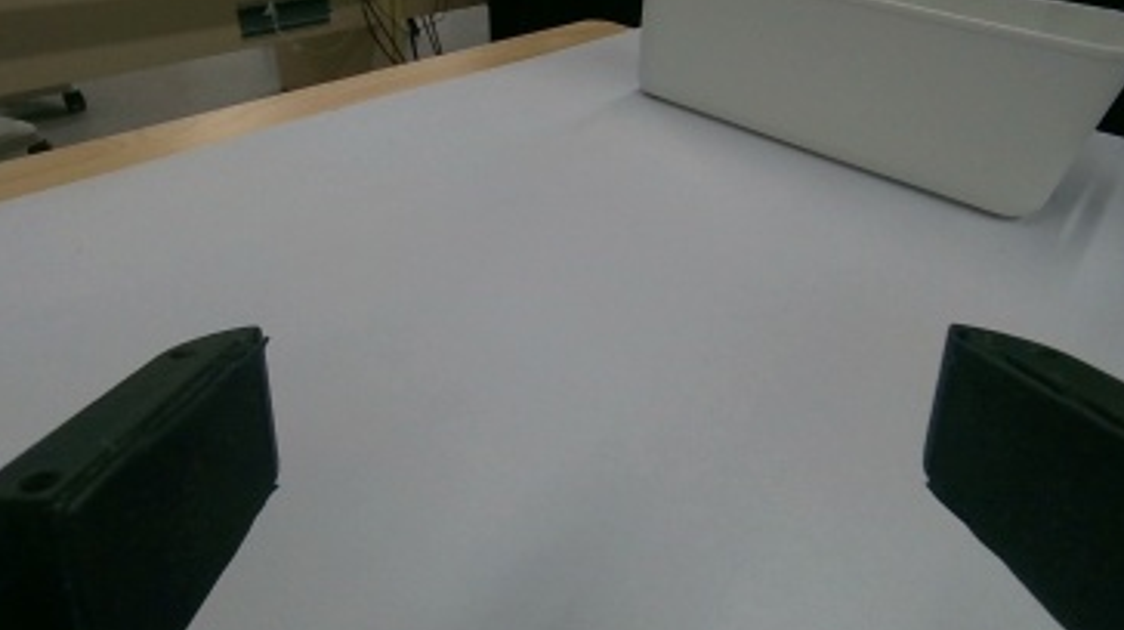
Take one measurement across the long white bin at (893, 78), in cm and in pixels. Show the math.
Physical span ≈ 25.9 cm
Opposite edges: (640, 35), (1099, 120)
Span in the image = √((1099 − 640)² + (120 − 35)²) = 467 px
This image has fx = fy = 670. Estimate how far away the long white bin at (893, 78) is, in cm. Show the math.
Depth = focal length × physical span ÷ span in the image = 670 × 25.9 ÷ 467 = 37.2 cm
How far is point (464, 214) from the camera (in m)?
0.338
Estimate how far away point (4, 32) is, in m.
1.132
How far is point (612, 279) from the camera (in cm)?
30.0
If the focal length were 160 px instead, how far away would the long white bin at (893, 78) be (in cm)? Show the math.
Depth = focal length × physical span ÷ span in the image = 160 × 25.9 ÷ 467 = 8.9 cm
